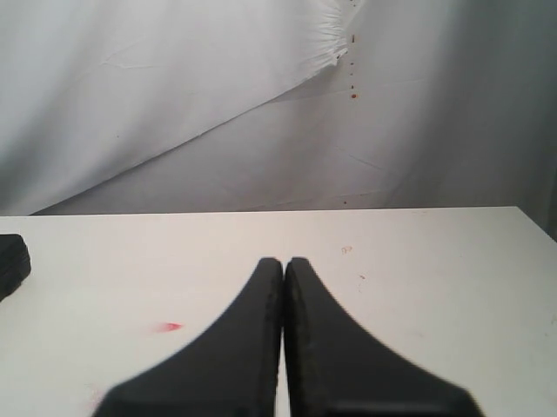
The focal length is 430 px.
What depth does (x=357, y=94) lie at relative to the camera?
2.976ft

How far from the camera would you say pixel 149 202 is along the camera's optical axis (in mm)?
1021

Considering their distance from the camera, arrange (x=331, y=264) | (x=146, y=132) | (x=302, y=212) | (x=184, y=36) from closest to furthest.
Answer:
(x=331, y=264) → (x=302, y=212) → (x=184, y=36) → (x=146, y=132)

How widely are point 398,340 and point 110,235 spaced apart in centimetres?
45.2

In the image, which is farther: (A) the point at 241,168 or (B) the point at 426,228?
(A) the point at 241,168

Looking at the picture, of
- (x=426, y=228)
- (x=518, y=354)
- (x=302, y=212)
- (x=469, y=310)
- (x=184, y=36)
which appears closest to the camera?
(x=518, y=354)

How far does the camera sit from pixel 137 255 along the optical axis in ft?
1.977

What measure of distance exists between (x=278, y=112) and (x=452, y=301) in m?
0.567

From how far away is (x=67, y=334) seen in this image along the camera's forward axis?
0.460 meters

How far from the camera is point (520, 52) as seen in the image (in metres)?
0.858

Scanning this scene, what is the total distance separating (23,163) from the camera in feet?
3.176

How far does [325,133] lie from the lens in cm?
94.3

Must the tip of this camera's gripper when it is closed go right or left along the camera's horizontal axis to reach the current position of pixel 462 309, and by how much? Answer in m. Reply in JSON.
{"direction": "right", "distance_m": 0.199}

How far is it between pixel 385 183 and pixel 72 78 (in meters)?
0.709

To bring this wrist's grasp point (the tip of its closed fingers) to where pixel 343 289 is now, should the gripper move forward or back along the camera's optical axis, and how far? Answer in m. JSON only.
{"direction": "forward", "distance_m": 0.391}

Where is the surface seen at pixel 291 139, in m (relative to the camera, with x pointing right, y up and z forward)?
(0.032, 0.115, 0.950)

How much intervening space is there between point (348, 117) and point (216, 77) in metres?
0.293

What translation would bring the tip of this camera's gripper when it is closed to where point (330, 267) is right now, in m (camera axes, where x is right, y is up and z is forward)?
(0.067, -0.065, 0.437)

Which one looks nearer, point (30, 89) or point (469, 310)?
point (469, 310)

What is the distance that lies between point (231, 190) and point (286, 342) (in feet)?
2.981

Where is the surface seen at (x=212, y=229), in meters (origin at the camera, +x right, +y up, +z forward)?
(-0.101, -0.060, 0.666)

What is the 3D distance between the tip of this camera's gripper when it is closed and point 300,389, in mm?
53

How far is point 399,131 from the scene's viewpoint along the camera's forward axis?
935 mm

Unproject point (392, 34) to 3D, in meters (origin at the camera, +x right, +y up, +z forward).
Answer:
(0.228, 0.313, 0.860)

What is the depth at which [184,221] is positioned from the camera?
0.699 meters

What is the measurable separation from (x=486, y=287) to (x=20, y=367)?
0.503m
